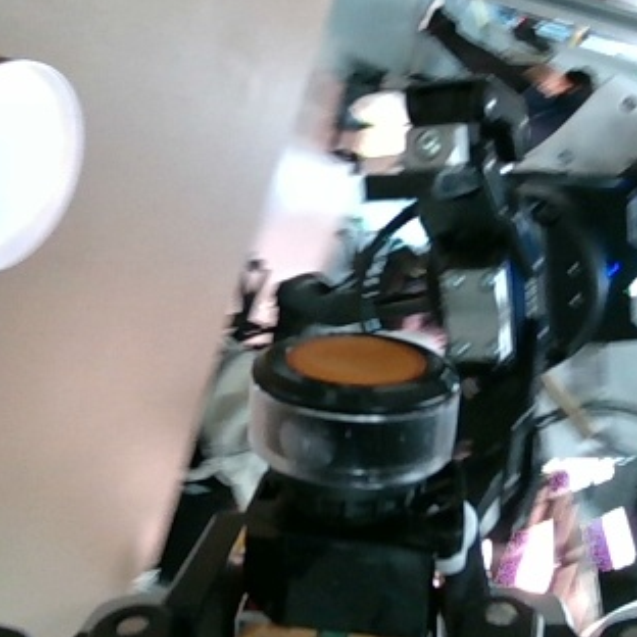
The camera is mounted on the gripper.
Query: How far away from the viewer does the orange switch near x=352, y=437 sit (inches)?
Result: 4.7
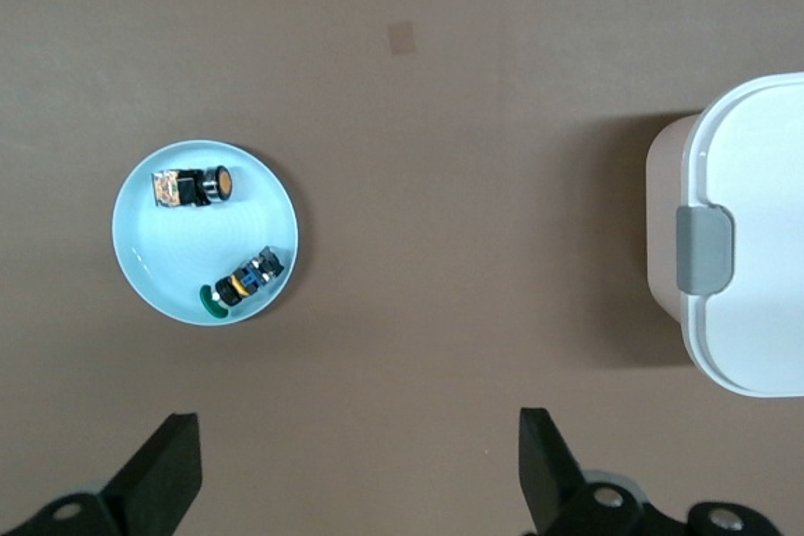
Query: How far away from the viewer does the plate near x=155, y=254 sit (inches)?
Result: 21.7
